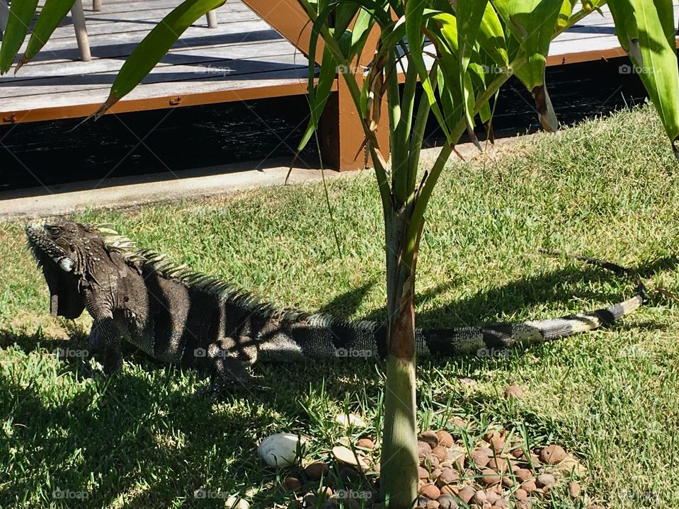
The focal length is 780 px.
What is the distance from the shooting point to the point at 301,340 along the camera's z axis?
3731 mm

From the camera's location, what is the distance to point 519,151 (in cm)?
580

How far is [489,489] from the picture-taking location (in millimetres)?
2705

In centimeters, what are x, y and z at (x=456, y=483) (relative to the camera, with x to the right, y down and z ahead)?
(41, 80, 274)

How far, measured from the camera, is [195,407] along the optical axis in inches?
131

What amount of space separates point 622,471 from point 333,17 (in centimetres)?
387

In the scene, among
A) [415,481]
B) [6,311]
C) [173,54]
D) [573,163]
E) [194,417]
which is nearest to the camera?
[415,481]

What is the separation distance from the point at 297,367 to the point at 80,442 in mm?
1072

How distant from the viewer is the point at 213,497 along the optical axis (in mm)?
2754

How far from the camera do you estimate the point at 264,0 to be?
209 inches

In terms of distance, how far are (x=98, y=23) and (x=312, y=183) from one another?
143 inches

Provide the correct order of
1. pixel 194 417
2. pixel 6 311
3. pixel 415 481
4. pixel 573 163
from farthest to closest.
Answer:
pixel 573 163 > pixel 6 311 > pixel 194 417 > pixel 415 481

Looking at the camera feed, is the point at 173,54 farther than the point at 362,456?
Yes

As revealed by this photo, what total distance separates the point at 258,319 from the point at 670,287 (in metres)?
2.15

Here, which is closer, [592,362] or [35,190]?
[592,362]

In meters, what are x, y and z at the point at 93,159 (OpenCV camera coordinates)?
(-2.08, -0.80, 6.59)

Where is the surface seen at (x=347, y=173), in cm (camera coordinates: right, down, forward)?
(6, -60, 582)

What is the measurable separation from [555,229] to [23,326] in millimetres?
3091

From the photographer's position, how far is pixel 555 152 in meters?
5.61

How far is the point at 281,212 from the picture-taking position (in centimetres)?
517

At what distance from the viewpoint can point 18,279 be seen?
4513mm

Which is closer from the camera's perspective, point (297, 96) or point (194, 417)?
point (194, 417)

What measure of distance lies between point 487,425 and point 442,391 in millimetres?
312
